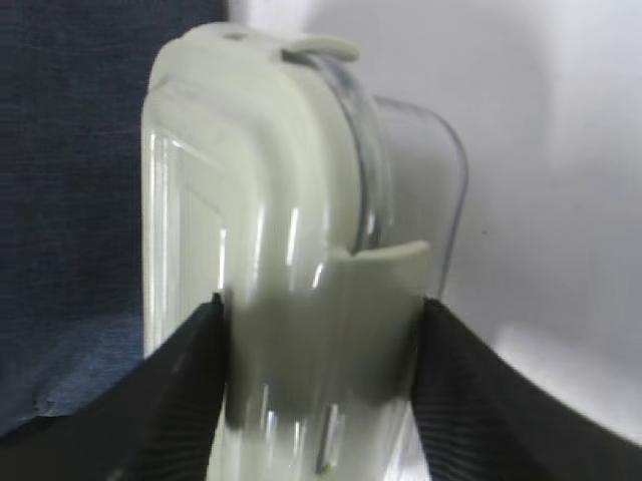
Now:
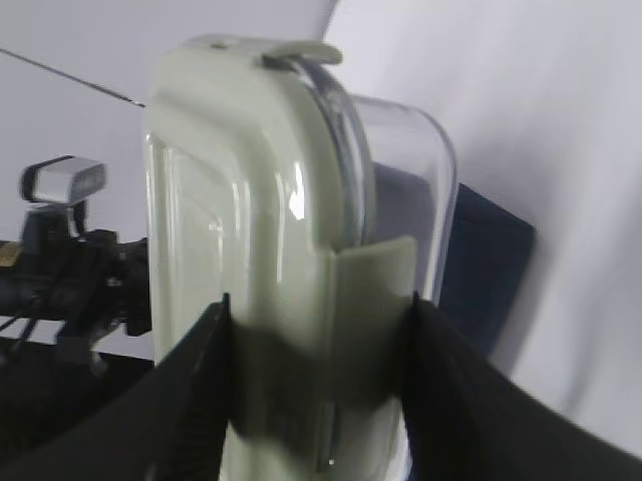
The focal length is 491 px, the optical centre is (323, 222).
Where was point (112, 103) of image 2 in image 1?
out of view
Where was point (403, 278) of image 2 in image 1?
moved
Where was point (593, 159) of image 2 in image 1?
out of view
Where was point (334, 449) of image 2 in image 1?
moved
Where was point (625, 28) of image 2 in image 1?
out of view
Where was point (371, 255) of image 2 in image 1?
moved
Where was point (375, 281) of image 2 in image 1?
moved
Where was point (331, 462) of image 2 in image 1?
moved
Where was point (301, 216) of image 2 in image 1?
moved
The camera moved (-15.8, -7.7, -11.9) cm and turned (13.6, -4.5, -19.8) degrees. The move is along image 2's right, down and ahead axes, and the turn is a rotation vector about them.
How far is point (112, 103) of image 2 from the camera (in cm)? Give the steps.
Same point in image 1: out of view, so can't triangulate
Estimated depth ≈ 71.4 cm
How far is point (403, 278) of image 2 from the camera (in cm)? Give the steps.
Same point in image 1: it moved, so can't triangulate
Estimated depth ≈ 9.9 cm
